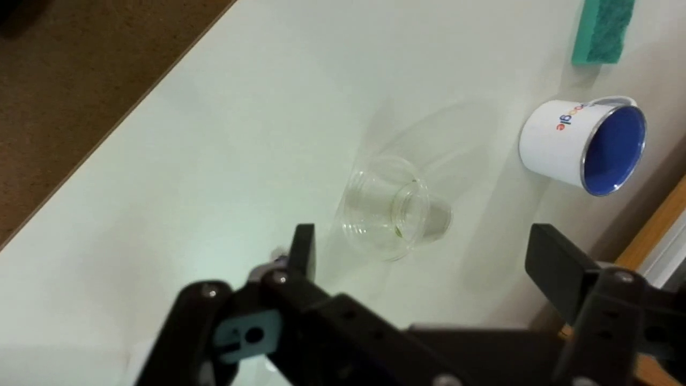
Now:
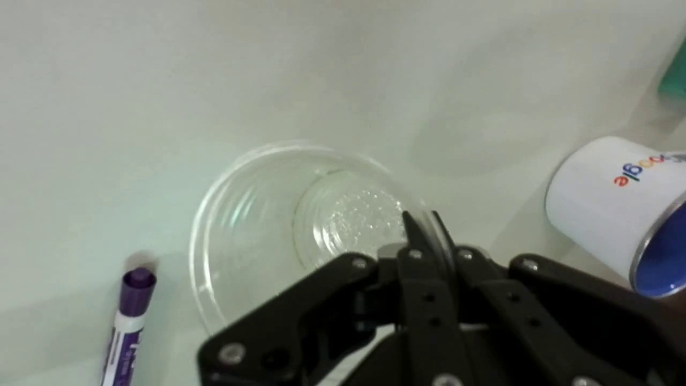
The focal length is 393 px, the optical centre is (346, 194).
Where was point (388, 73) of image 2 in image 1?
[399, 98]
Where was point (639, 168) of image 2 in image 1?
[569, 116]
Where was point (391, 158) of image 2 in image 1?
[413, 149]
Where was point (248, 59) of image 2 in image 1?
[323, 111]
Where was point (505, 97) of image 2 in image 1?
[473, 94]
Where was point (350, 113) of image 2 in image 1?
[383, 128]
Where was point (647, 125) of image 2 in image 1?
[572, 87]
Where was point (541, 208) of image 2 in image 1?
[518, 161]
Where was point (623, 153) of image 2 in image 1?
[558, 109]
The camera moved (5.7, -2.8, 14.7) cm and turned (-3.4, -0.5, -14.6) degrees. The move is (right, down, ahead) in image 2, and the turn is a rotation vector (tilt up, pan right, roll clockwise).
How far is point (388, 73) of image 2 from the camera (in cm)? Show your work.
In image 1: (399, 98)
Lens distortion: small
Corrected for the turn = (399, 98) rotated by (3.4, 0.5, 14.6) degrees = (429, 90)
Disparity in x = 429 - 388 = 41 px
Pixels from centre = 429 - 346 = 83 px
Depth = (focal length × move right - pixels from centre × move ahead) / disparity = (393 × 5.7 - 83 × 14.7) / 41 = (2240.1 - 1220.1) / 41 = 1020 / 41 = 24.9 cm
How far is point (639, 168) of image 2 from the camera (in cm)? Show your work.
In image 1: (569, 116)
Lens distortion: small
Corrected for the turn = (569, 116) rotated by (3.4, 0.5, 14.6) degrees = (591, 152)
Disparity in x = 591 - 639 = -48 px
Pixels from centre = 591 - 346 = 245 px
Depth = (focal length × move right - pixels from centre × move ahead) / disparity = (393 × 5.7 - 245 × 14.7) / (-48) = (2240.1 - 3601.5) / (-48) = -1361.4 / (-48) = 28.4 cm
